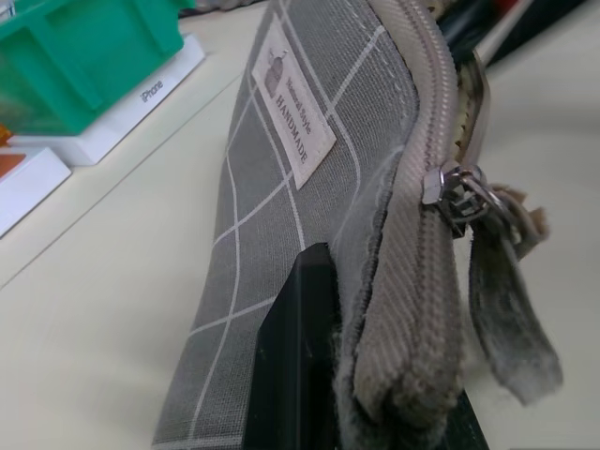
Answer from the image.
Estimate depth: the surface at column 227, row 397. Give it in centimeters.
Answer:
9.7 centimeters
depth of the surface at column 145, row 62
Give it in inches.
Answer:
12.9 inches
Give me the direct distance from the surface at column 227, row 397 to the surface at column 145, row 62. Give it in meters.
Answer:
0.321 meters
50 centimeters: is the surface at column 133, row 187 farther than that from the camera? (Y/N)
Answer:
N
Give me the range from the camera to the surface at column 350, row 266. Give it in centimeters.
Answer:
6.8 centimeters
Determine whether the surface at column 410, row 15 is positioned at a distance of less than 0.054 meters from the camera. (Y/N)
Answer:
N
